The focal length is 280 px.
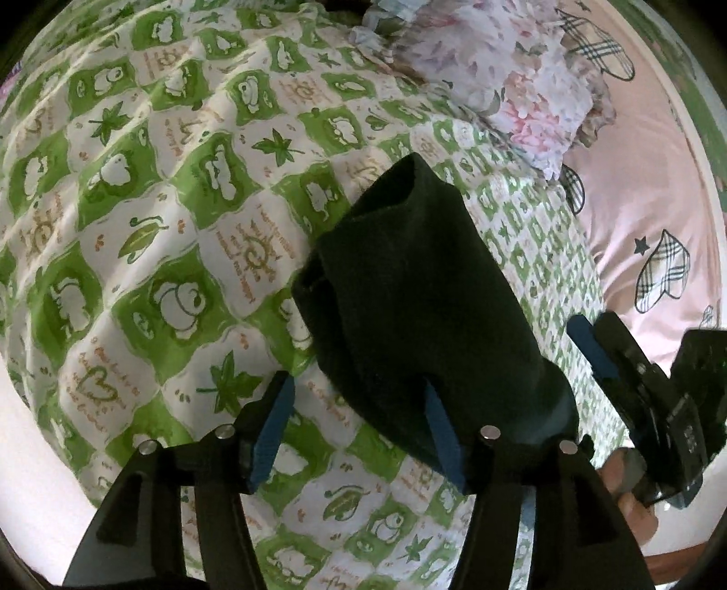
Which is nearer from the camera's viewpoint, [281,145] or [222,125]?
[222,125]

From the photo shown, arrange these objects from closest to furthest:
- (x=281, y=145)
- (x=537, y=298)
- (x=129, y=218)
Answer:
(x=129, y=218) → (x=281, y=145) → (x=537, y=298)

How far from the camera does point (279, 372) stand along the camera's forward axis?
0.356 feet

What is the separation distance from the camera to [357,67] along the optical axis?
0.612 ft

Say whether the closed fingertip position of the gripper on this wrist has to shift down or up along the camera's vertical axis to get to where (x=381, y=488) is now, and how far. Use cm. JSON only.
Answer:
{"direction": "down", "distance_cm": 6.4}

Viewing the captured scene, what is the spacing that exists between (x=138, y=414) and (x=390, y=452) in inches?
4.91

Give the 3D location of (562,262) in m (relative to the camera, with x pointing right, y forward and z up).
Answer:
(0.318, 0.346, 0.067)

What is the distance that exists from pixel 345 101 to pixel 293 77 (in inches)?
1.70

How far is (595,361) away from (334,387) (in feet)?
0.601

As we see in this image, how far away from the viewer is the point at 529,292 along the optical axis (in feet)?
0.894

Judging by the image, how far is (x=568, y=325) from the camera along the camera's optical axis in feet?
0.526

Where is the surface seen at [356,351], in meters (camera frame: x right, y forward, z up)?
(0.000, 0.119, -0.020)

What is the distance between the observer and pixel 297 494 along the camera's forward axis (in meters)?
0.105

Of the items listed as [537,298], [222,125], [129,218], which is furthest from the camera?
[537,298]

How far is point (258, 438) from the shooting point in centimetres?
7.3

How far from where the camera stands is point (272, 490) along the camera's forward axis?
0.329 ft

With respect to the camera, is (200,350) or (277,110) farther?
(277,110)

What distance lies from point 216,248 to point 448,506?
8.30 inches

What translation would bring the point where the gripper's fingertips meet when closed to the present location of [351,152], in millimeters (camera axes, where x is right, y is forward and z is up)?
(-4, 30, 132)

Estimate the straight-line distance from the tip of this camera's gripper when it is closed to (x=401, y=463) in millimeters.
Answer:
61

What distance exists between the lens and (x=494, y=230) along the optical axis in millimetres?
250

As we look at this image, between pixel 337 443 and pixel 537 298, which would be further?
pixel 537 298

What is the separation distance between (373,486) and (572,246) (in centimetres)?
49.4

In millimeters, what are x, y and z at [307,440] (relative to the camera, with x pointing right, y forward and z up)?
(-22, 115, -61)

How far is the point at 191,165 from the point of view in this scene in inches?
3.94

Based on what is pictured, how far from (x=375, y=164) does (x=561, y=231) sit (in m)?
0.381

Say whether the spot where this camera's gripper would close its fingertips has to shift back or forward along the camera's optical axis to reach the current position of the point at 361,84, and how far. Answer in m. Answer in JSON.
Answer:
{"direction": "forward", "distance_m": 0.051}
